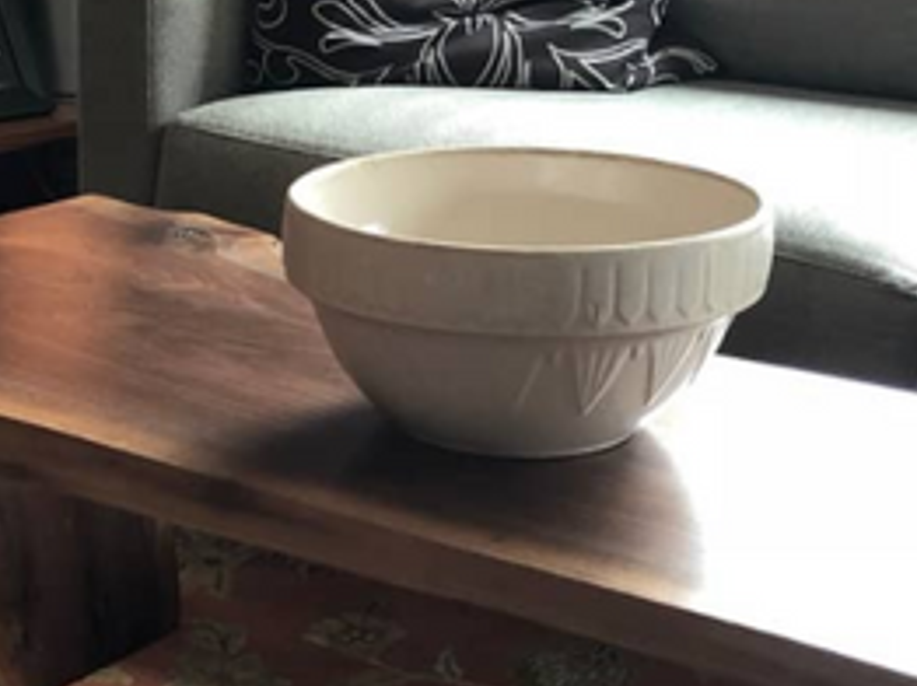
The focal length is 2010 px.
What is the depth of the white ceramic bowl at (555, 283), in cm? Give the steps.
Opposite edges: (282, 265), (773, 265)
Real span ≈ 27.5 cm
Span in the image = 773 - 282 = 491 px
Depth = focal length * real span / span in the image = 2010 * 27.5 / 491 = 112.6 cm
